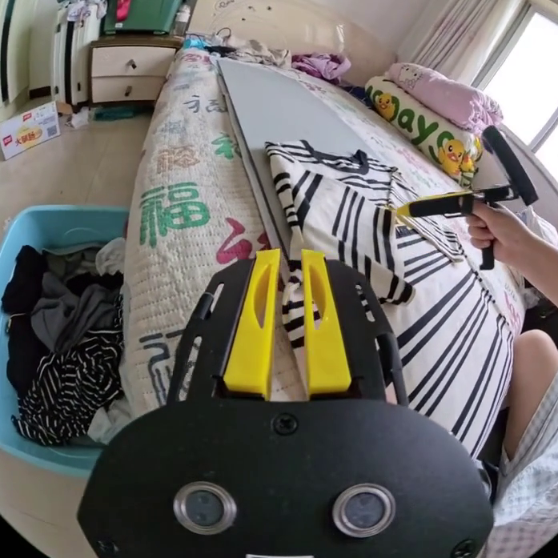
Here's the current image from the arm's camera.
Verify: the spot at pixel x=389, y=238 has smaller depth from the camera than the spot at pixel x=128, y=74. yes
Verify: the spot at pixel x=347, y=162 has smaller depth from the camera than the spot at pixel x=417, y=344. no
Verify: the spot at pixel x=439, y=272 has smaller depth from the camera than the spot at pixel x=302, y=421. no
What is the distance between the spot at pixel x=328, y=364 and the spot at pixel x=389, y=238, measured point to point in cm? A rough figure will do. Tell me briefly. Roughly 34 cm in a straight line.
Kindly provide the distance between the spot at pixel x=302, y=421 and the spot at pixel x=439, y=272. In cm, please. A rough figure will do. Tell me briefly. ~44 cm
